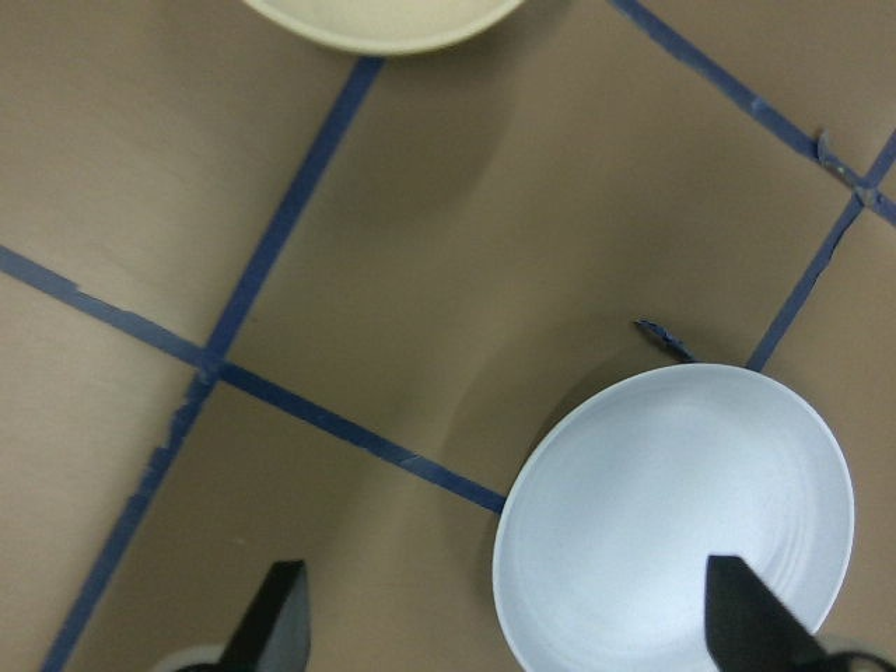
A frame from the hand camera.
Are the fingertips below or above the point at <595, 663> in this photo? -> above
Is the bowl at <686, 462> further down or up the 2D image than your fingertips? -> up
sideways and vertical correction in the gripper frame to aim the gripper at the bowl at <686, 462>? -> 11.1 centimeters right, 3.0 centimeters down
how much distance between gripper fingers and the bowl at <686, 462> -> 21.8 centimeters
